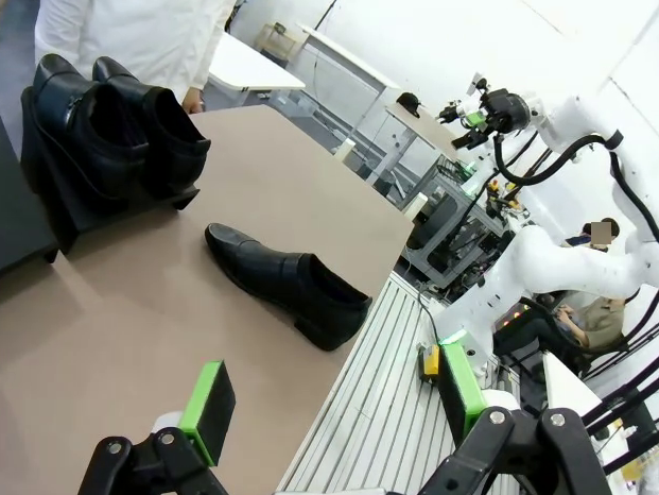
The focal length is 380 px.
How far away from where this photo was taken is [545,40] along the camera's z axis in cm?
346.6

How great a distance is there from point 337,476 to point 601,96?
4859 mm

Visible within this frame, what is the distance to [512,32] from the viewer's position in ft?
11.587

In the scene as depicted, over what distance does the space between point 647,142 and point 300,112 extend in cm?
434.4

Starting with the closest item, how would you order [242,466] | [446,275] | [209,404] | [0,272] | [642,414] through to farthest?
1. [209,404]
2. [0,272]
3. [242,466]
4. [642,414]
5. [446,275]

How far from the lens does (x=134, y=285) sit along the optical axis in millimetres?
452

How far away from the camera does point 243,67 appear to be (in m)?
1.340

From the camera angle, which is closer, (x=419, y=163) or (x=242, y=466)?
(x=242, y=466)

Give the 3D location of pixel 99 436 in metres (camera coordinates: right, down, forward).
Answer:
(-0.227, 0.184, 0.301)

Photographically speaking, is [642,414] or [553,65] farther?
[553,65]

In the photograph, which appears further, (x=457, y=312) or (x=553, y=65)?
(x=553, y=65)

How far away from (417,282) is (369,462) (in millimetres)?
2355

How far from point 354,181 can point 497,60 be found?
3.670m

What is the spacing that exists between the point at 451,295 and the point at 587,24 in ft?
11.789

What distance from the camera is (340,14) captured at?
3.913 m

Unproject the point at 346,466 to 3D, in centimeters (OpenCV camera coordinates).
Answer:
(2.9, 37.6, 59.2)

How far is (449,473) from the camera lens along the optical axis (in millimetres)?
76

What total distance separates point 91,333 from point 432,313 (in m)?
0.921

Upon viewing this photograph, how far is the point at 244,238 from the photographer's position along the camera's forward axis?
582 millimetres

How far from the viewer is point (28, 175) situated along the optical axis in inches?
16.09

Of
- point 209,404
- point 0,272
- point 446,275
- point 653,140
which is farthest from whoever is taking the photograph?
point 653,140

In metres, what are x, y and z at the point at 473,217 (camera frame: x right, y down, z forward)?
(1.083, -0.229, 2.765)

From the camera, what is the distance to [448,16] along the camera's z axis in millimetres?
3639
